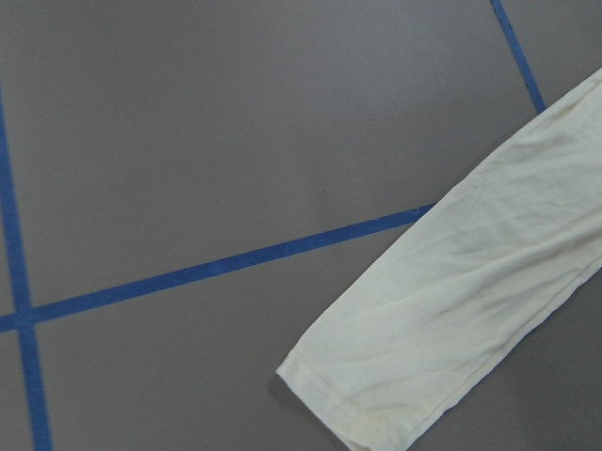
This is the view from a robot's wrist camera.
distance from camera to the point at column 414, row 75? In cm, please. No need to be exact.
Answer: 35 cm.
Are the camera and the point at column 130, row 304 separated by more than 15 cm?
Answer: Yep.
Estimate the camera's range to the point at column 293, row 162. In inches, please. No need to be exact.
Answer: 12 in.
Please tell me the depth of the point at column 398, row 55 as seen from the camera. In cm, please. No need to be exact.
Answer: 35 cm.
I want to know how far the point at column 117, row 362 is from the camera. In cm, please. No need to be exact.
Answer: 27 cm.
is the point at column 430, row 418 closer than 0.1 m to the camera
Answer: Nope.
